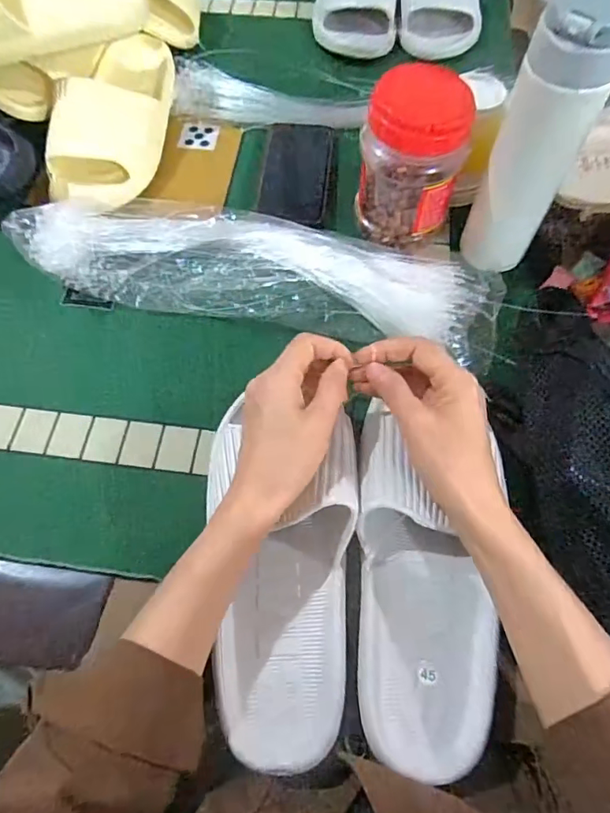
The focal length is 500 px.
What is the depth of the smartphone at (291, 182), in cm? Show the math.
Opposite edges: (296, 125), (296, 223)
True size across the view ≈ 10.5 cm
Size in pixels = 223 - 125 = 98 px
Distance = focal length * true size / size in pixels = 500 * 10.5 / 98 = 53.6 cm
